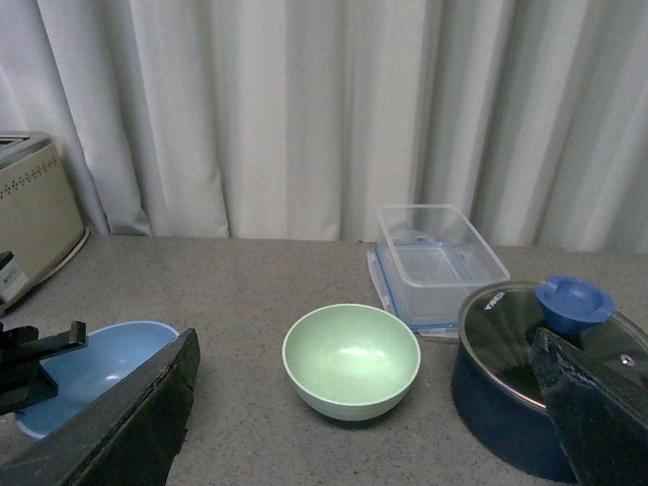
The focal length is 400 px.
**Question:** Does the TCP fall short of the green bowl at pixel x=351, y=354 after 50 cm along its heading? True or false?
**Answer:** false

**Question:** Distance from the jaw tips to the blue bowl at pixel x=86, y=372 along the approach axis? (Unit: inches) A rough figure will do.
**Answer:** 8

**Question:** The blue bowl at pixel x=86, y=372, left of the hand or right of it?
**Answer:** left

